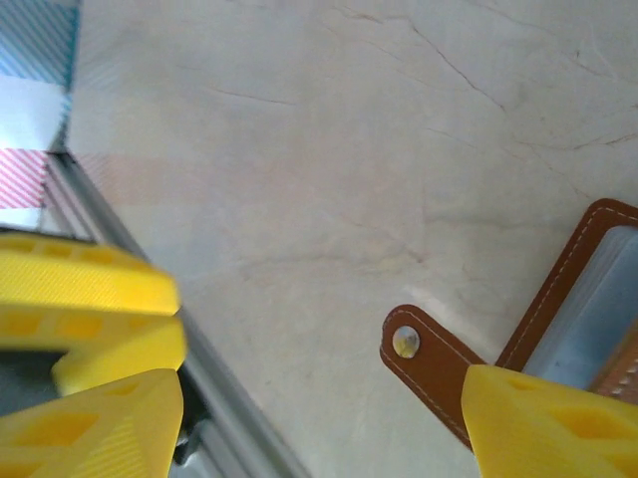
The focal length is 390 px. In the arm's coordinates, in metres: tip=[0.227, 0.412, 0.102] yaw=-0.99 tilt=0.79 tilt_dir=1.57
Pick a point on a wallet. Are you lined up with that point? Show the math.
Wallet: at (574, 339)
Where the gripper would land if lowered vertically: (396, 348)
Error right in the image ≈ 0.044 m
Error up in the image ≈ 0.003 m
Image right, in the arm's axes = (cos(yaw), sin(yaw)) = (cos(-0.99), sin(-0.99)) = (0.549, -0.836)
Image up, in the arm's axes = (-sin(yaw), cos(yaw)) = (0.836, 0.549)
Move = error right × image right + error up × image up = 0.044 × (0.549, -0.836) + 0.003 × (0.836, 0.549) = (0.027, -0.035) m
Goal = tip + move = (0.227, 0.412) + (0.027, -0.035) = (0.254, 0.377) m
Distance to move = √(0.027² + (-0.035)²) = 0.044 m
Lined up (within 0.02 m)? 0.044 ≥ 0.02, so no
